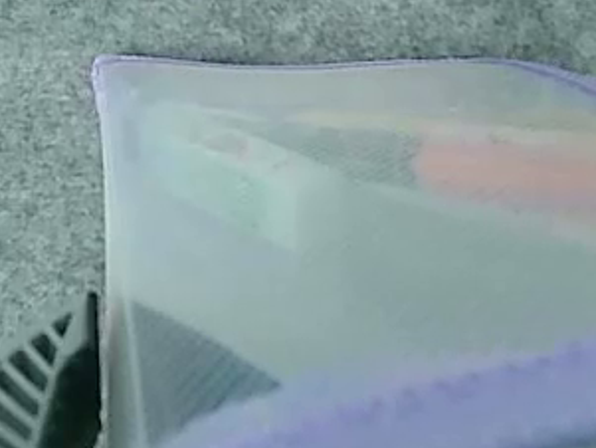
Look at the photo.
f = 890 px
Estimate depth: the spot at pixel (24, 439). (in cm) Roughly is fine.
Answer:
~8 centimeters
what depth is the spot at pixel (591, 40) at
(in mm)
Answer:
~289 millimeters
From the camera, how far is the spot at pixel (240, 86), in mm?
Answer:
~229 millimeters
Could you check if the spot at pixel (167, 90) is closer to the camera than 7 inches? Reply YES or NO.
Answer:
NO
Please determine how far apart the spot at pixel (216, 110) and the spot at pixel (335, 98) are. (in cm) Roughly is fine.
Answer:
~3 centimeters
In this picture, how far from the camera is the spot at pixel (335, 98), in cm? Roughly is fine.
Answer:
~21 centimeters
